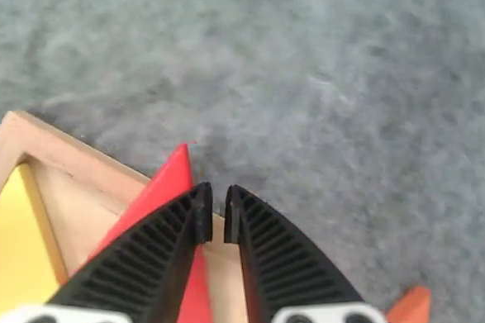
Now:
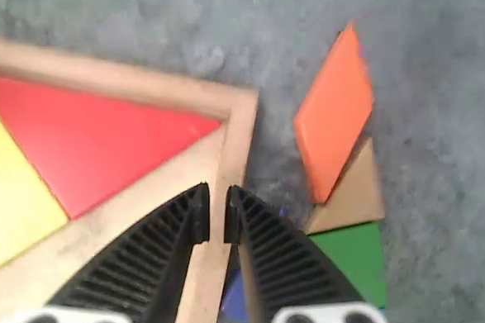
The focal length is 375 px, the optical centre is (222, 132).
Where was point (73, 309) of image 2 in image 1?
on the gripper
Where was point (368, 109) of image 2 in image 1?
out of view
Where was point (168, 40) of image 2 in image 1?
hidden
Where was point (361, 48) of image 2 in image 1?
[429, 300]
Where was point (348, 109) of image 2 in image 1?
out of view
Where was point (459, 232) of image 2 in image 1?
out of view
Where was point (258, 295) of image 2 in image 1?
on the gripper
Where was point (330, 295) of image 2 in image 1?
on the gripper
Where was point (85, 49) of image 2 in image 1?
hidden
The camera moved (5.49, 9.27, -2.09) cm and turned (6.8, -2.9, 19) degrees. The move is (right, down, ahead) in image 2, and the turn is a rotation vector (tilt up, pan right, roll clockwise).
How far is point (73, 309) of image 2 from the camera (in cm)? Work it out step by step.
In image 1: it moves with the camera, so can't triangulate
Depth by eye: about 7.5 cm
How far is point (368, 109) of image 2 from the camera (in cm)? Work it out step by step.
In image 1: out of view, so can't triangulate
Depth by eye: about 15.7 cm
